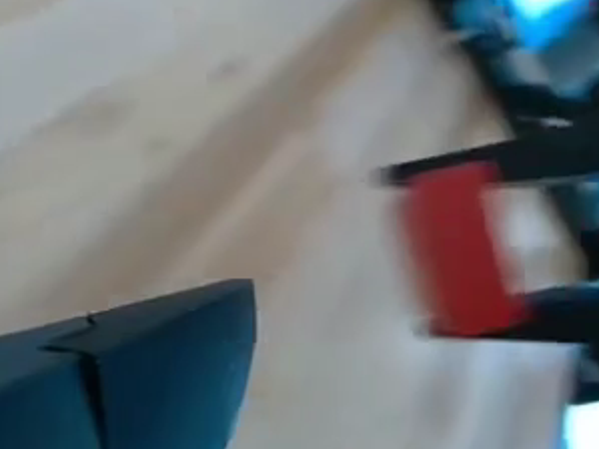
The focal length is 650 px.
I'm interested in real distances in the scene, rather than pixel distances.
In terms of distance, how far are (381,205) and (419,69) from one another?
17.1cm

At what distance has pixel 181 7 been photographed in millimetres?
372

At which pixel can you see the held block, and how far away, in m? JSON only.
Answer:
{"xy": [455, 247], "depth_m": 0.149}

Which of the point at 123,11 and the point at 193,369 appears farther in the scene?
the point at 123,11

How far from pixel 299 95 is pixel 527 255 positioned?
1.061ft

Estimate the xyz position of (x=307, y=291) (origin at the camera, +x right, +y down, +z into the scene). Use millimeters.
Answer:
(6, 38, 380)

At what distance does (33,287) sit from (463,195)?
187 mm

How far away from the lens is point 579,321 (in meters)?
0.15

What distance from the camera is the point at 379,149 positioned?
48.1cm

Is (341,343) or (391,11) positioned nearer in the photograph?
(341,343)

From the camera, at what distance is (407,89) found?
541 mm

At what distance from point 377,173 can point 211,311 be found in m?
0.39

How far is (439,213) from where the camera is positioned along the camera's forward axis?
0.491 feet

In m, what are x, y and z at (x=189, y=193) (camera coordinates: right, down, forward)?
(-0.055, -0.016, 0.338)

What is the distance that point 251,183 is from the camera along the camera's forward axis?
37.1cm

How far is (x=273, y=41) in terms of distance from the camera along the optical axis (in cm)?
42.6

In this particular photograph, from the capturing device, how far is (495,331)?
149mm

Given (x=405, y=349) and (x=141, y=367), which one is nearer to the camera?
(x=141, y=367)
